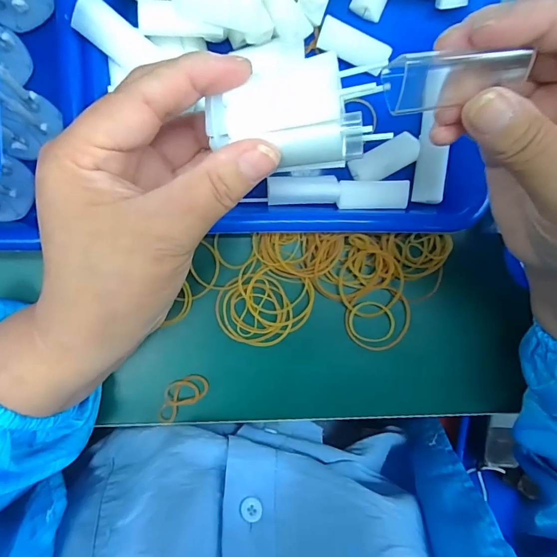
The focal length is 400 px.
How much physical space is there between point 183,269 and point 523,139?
142 mm

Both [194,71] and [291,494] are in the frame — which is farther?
[291,494]

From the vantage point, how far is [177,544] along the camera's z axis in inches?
7.39

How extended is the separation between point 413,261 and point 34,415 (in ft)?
0.794

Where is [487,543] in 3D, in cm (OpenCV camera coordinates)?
(10.9, 13.8, 20.6)

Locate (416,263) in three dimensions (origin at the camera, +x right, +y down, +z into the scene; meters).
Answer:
(0.097, -0.011, 0.278)

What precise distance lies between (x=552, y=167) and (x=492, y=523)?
19.3 cm

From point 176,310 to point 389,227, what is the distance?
0.151 metres

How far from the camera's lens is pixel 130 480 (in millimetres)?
235

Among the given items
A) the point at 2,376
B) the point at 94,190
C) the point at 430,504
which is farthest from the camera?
the point at 430,504

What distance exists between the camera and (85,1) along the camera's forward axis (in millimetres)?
201

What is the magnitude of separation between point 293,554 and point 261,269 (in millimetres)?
161

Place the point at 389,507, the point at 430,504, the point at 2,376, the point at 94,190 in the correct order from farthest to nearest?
1. the point at 430,504
2. the point at 389,507
3. the point at 2,376
4. the point at 94,190

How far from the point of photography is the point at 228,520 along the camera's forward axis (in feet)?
0.701

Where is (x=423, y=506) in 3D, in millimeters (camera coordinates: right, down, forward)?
(92, 144, 251)

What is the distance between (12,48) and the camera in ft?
0.741

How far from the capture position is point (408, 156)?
26.6cm

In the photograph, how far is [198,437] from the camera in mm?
250

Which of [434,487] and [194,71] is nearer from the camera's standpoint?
[194,71]

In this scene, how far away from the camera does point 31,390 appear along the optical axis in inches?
6.97

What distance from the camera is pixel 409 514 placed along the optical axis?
22.8 centimetres

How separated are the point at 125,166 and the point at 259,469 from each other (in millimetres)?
187

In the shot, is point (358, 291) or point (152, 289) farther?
point (358, 291)
